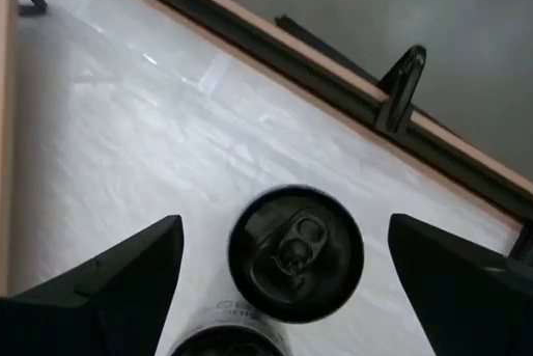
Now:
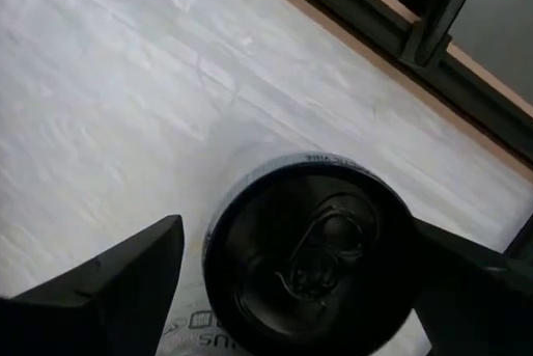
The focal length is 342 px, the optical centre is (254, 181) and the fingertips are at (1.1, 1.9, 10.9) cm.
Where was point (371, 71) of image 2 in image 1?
[357, 138]
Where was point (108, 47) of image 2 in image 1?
[153, 127]
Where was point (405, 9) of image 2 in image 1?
[375, 92]
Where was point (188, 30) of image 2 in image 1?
[213, 114]
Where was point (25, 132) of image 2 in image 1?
[89, 192]
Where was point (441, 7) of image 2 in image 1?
[401, 88]
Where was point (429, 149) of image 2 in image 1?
[410, 197]
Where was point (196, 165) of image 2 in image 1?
[220, 216]
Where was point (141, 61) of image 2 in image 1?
[178, 137]
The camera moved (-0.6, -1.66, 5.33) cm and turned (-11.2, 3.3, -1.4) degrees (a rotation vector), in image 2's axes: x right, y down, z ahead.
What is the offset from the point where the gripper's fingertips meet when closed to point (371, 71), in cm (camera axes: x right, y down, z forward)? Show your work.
In image 1: (357, 138)
Lens distortion: small
Without the rotation = (357, 138) rotated by (11.2, -3.3, 1.4) degrees = (342, 71)
Disparity in x = 342 - 371 = -29 px
Pixels from centre = 342 - 254 = 88 px
Depth = (focal length * move right - pixels from centre * move ahead) / disparity = (342 * (-0.6) - 88 * 5.33) / (-29) = (-205.2 - 469.04) / (-29) = -674.24 / (-29) = 23.2 cm
Right of the camera = (x - centre x) * depth / focal length = (371 - 254) * 23.2 / 342 = 7.9 cm
Down from the camera = (y - centre y) * depth / focal length = (71 - 181) * 23.2 / 342 = -7.5 cm
Offset = (right, down, depth) - fingertips = (7.9, -7.5, 23.2) - (1.1, 1.9, 10.9) = (6.8, -9.4, 12.3) cm
Would closing now pinch that exact spot? no
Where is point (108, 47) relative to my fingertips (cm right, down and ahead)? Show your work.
In image 1: (153, 127)
Lens distortion: small, but there's too little parallax to triangulate reliably
Estimated depth ≈ 21.5 cm
Right of the camera = (x - centre x) * depth / focal length = (108 - 254) * 21.5 / 342 = -9.2 cm
Down from the camera = (y - centre y) * depth / focal length = (47 - 181) * 21.5 / 342 = -8.4 cm
Offset = (right, down, depth) - fingertips = (-9.2, -8.4, 21.5) - (1.1, 1.9, 10.9) = (-10.3, -10.3, 10.6) cm
Would closing now pinch that exact spot? no
